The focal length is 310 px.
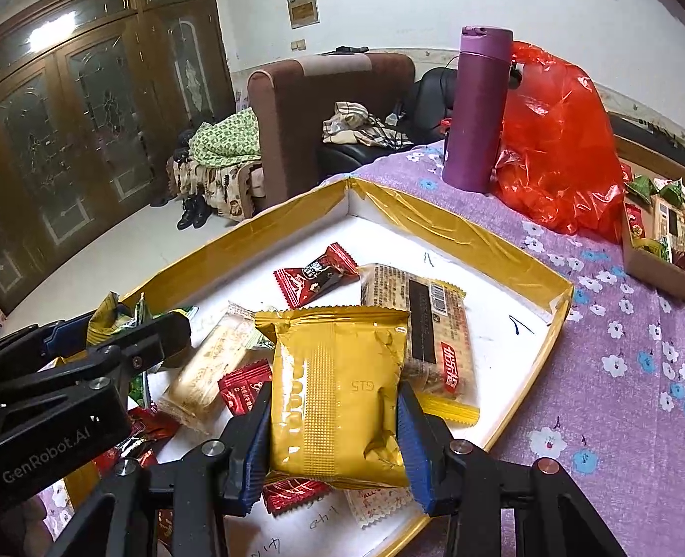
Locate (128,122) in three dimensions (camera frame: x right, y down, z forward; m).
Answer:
(-1.901, -1.476, 2.019)

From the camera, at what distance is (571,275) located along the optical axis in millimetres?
232

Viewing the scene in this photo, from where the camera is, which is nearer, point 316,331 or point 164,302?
point 316,331

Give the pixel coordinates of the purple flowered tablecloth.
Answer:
(626, 391)

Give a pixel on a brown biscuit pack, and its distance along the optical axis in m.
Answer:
[431, 331], 0.166 m

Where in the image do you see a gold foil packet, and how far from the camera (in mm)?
(337,391), 98 mm

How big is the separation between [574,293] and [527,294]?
68 mm

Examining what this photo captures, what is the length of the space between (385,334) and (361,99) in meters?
1.527

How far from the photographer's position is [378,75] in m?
1.337

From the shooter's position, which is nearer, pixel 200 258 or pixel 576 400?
pixel 576 400

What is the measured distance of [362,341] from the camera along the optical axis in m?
0.113

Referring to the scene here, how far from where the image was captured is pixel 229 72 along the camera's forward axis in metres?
2.554

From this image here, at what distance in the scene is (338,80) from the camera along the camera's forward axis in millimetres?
1194

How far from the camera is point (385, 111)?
1.475 metres

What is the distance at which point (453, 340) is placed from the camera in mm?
167

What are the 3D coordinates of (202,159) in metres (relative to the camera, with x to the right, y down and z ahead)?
(-0.868, -0.769, 1.699)

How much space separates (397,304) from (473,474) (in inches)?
4.57

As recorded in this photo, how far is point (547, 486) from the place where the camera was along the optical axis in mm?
52

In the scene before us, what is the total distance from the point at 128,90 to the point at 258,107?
77.16 inches

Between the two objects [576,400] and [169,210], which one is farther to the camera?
[169,210]

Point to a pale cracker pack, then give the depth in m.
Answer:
(212, 366), 0.177 m
